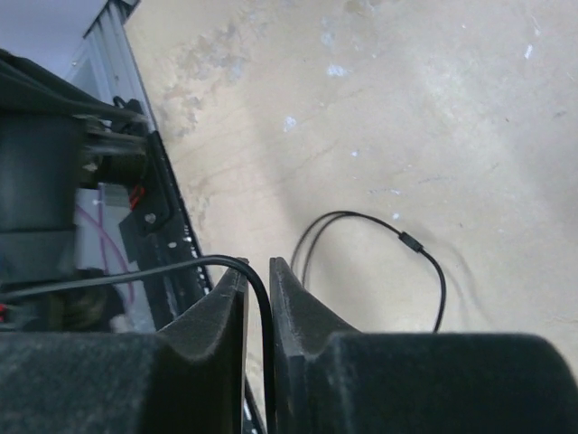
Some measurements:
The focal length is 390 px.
[request] Say the depth of the surface at (121, 188). No need to be exact. Say it as you would aloud.
[reply] Five hundred sixty-eight millimetres
[request] Say the depth of the surface at (61, 386). No need to be exact. Say it as you would aloud.
[reply] Thirty-one millimetres
[request] Say the depth of the surface at (316, 108). No need to be exact. Say it as you would aloud.
[reply] Four hundred two millimetres
[request] Say the depth of the surface at (188, 174). No need to be exact. Say it as you would aloud.
[reply] Five hundred four millimetres
